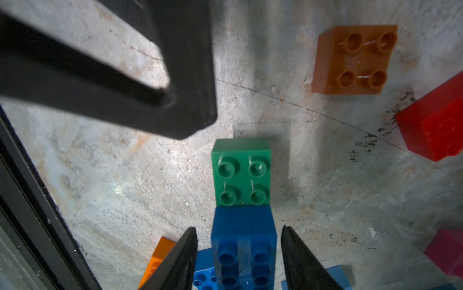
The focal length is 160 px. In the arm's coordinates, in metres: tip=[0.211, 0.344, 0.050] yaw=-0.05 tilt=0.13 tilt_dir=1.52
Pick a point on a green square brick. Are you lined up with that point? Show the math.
Green square brick: at (241, 173)
Going straight down, the gripper lands at: (235, 236)
Offset right in the image ~ 0.002 m
Offset up in the image ~ 0.037 m
Image right, in the arm's axes = (cos(yaw), sin(yaw)) = (cos(-0.05), sin(-0.05)) = (0.999, -0.050)
Image up, in the arm's axes = (-sin(yaw), cos(yaw)) = (0.050, 0.999)
Move = offset right * image right + offset up * image up = 0.002 * (0.999, -0.050) + 0.037 * (0.050, 0.999) = (0.004, 0.037) m
Goal = tip + move = (0.211, 0.344) + (0.004, 0.037) = (0.215, 0.381) m
Distance to move = sqrt(0.004**2 + 0.037**2) = 0.037 m
Lined up (within 0.02 m)? 0.037 >= 0.02, so no
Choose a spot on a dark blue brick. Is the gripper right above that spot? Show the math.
Dark blue brick: at (244, 241)
Going straight down, the gripper lands at: (235, 236)
Offset right in the image ~ 0.004 m
Offset up in the image ~ 0.013 m (measured in the arm's xy plane; from this camera angle, the point appears below the landing spot)
Image right, in the arm's axes = (cos(yaw), sin(yaw)) = (cos(-0.05), sin(-0.05)) = (0.999, -0.050)
Image up, in the arm's axes = (-sin(yaw), cos(yaw)) = (0.050, 0.999)
Move = offset right * image right + offset up * image up = 0.004 * (0.999, -0.050) + 0.013 * (0.050, 0.999) = (0.005, 0.013) m
Goal = tip + move = (0.211, 0.344) + (0.005, 0.013) = (0.216, 0.357) m
Distance to move = sqrt(0.005**2 + 0.013**2) = 0.014 m
Lined up (within 0.02 m)? 0.014 < 0.02, so yes
